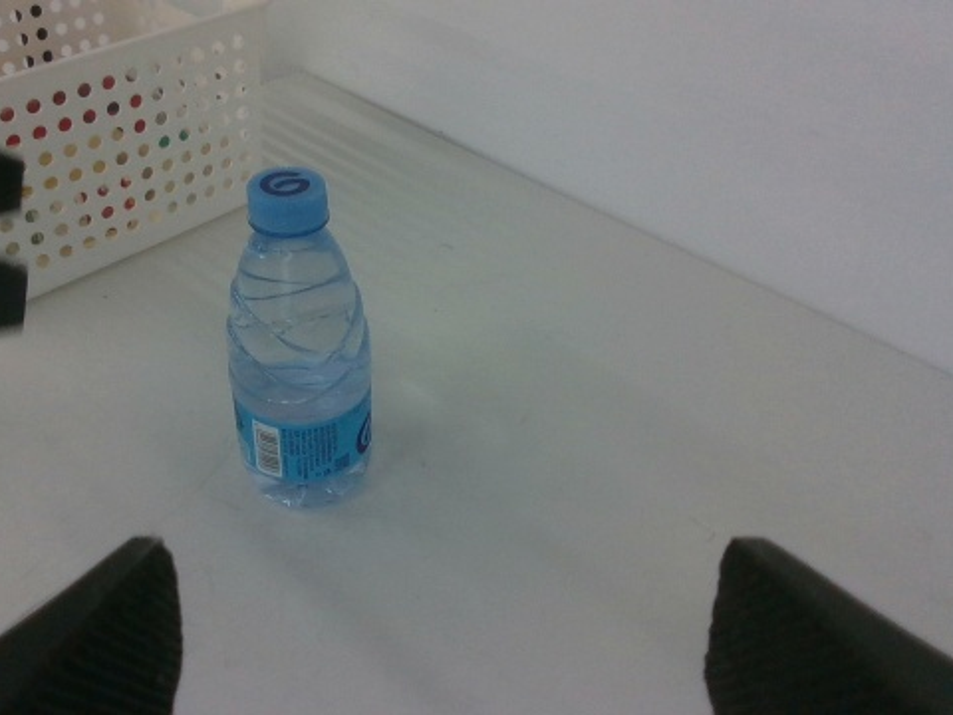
gripper lateral delta to the bottle: left: 5 cm
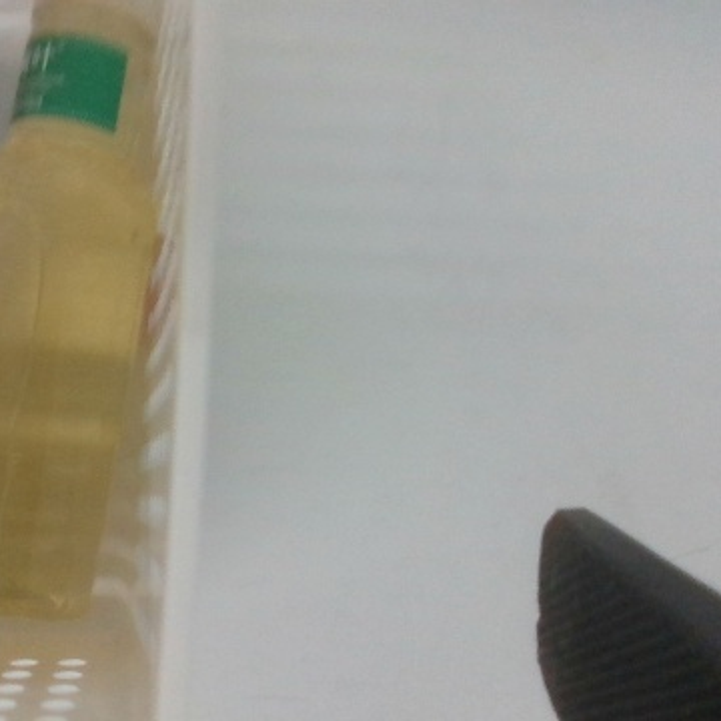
gripper lateral delta to the yellow-liquid bottle seen at (31, 341): left: 6 cm
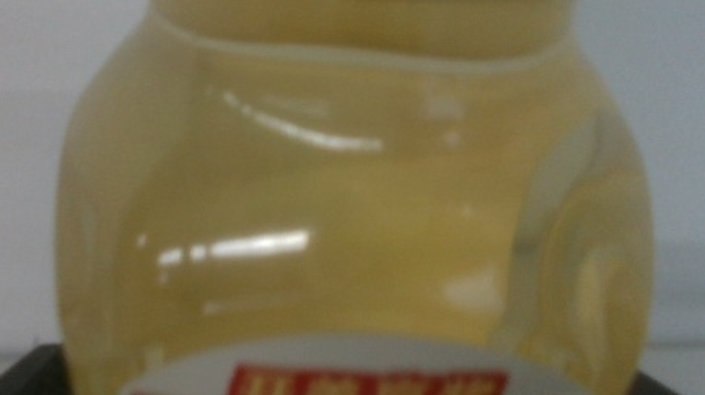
gripper lateral delta to the yellow bottle: right: 2 cm
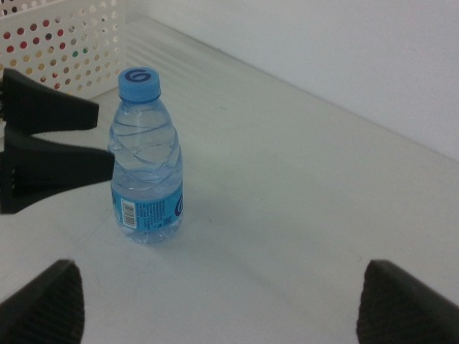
gripper lateral delta to the dustbin: left: 19 cm
